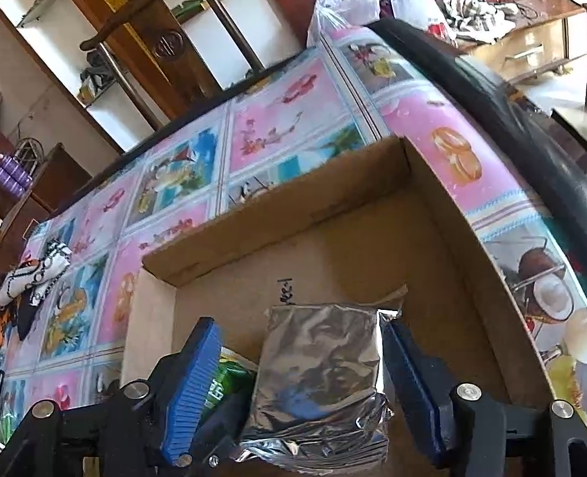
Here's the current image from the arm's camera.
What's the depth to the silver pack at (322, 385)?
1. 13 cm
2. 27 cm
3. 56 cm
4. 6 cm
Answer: 1
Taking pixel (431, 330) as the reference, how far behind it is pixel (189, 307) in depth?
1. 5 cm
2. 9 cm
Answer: 2
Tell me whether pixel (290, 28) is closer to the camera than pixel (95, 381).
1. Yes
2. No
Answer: 2
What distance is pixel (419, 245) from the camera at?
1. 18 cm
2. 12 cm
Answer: 1
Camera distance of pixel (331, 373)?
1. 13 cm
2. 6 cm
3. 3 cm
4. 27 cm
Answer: 1
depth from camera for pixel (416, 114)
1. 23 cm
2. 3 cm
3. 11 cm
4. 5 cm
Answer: 1
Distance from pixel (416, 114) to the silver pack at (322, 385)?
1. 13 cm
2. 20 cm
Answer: 2
